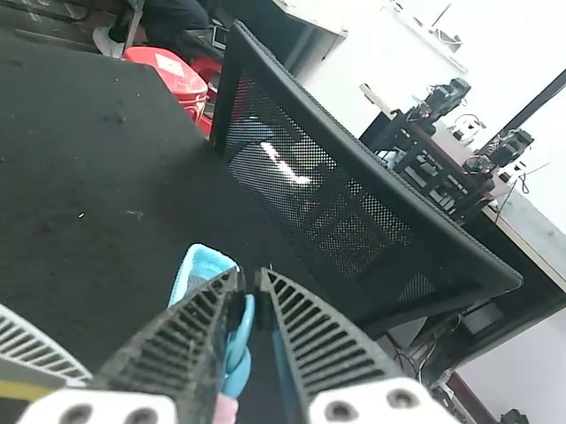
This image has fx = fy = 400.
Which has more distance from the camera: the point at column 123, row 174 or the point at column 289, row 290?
The more distant is the point at column 123, row 174.

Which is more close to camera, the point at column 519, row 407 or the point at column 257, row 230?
The point at column 257, row 230 is nearer the lens.

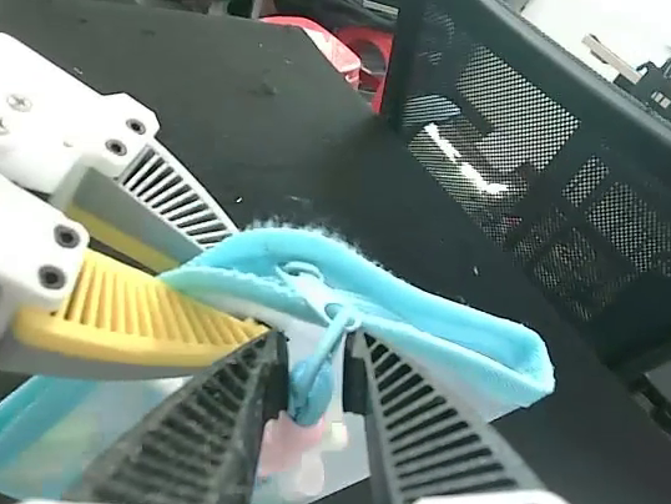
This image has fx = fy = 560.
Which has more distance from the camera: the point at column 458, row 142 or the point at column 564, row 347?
The more distant is the point at column 458, row 142.

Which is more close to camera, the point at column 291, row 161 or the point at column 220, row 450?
The point at column 220, row 450 is nearer the lens.

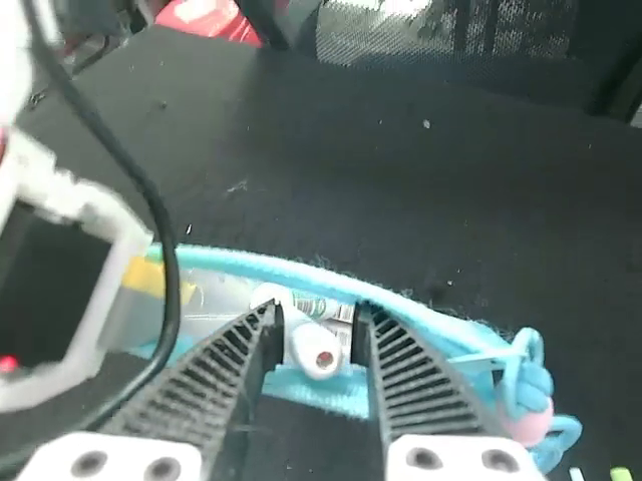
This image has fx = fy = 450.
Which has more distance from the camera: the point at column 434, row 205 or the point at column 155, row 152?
The more distant is the point at column 155, row 152.

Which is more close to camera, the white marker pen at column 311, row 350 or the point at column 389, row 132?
The white marker pen at column 311, row 350 is nearer the lens.

